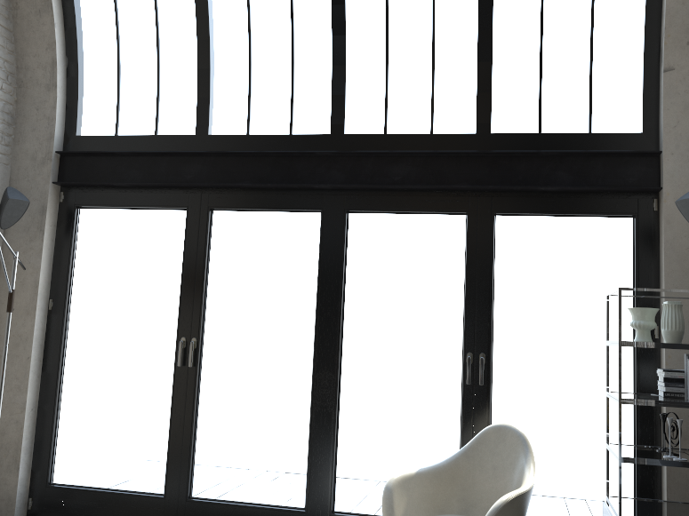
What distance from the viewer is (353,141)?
547 cm

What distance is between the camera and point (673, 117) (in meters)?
4.92

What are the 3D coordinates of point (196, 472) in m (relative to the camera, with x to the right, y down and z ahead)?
(-1.43, 2.06, 7.68)

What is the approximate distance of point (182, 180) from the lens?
18.6ft

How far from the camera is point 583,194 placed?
513 cm

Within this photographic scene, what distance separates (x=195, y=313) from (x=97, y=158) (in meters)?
1.40

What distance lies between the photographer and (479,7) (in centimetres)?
521

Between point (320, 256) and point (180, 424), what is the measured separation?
153 centimetres

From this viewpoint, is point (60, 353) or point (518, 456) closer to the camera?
point (518, 456)

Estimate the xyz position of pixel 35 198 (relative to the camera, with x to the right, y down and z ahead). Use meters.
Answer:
(-2.29, -0.44, 5.81)

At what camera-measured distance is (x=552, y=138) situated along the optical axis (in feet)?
17.0

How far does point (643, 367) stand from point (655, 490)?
2.43ft

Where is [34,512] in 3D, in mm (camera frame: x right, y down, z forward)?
(-2209, 1806, 5705)

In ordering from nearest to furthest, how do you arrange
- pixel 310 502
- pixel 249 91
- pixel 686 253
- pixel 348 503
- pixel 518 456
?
pixel 518 456 < pixel 686 253 < pixel 310 502 < pixel 249 91 < pixel 348 503

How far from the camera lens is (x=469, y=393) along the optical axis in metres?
5.15

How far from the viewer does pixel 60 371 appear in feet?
18.9

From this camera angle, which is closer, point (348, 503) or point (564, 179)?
point (564, 179)

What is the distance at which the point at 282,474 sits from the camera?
7821 millimetres

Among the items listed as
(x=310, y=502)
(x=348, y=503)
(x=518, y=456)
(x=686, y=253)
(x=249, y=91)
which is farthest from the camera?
(x=348, y=503)

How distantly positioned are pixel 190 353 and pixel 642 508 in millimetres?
3015

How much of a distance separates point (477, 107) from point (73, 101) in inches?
120

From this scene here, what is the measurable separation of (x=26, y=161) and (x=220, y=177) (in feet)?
4.97

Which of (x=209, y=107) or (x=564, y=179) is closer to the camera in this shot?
(x=564, y=179)
